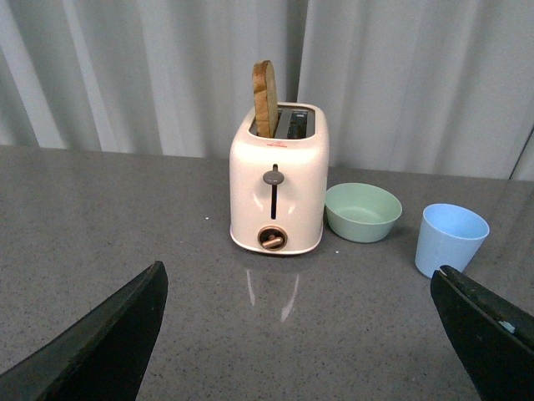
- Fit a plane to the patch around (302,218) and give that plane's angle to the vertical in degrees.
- 1°.
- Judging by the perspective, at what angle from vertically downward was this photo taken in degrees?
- 60°.
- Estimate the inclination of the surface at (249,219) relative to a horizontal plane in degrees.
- 89°.
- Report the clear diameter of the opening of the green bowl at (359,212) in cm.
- 11.6 centimeters.
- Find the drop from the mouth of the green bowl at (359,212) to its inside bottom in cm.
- 4.0 centimeters.
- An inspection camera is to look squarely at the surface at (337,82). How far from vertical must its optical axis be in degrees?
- 87°.
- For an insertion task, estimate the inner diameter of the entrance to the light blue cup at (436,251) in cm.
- 7.3 centimeters.
